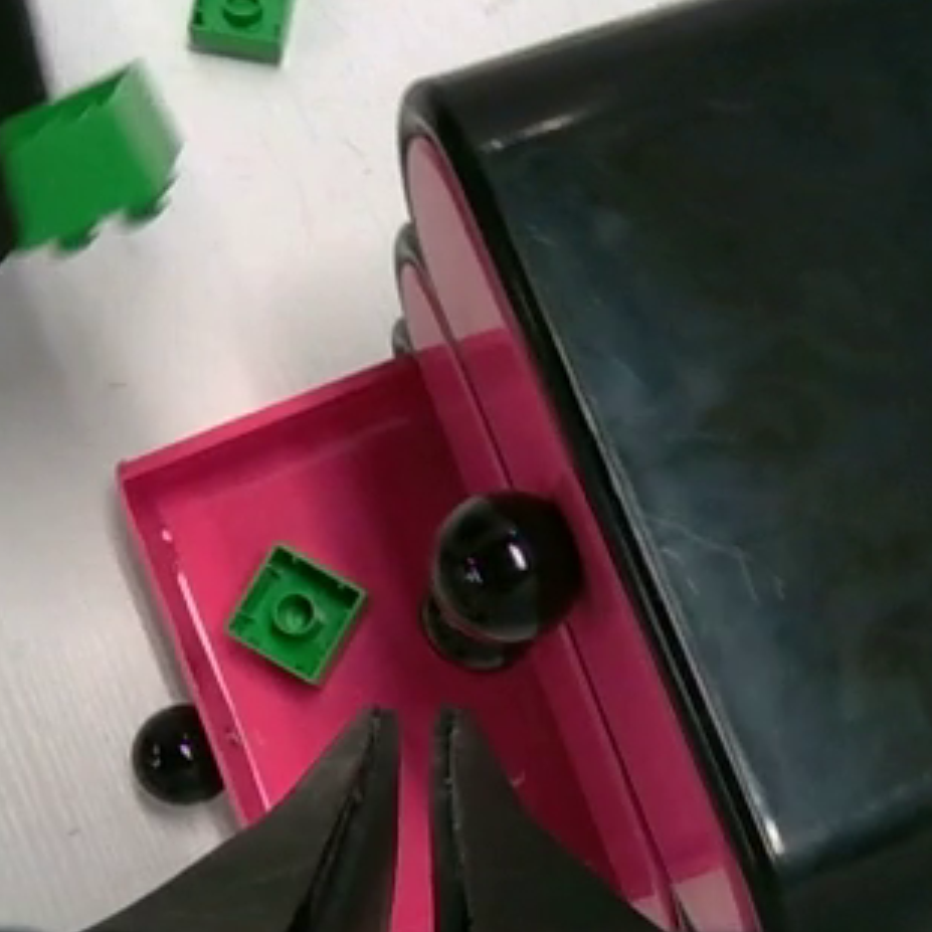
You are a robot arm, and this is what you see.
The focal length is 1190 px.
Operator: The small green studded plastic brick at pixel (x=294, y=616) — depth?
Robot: Its depth is about 36 centimeters.
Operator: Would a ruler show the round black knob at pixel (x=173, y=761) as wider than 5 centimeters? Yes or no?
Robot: no
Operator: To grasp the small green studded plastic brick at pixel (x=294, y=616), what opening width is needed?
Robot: Something like 3 centimeters.
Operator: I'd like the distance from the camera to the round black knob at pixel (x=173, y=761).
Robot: About 34 centimeters.
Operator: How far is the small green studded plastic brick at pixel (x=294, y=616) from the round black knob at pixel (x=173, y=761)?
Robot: About 6 centimeters.
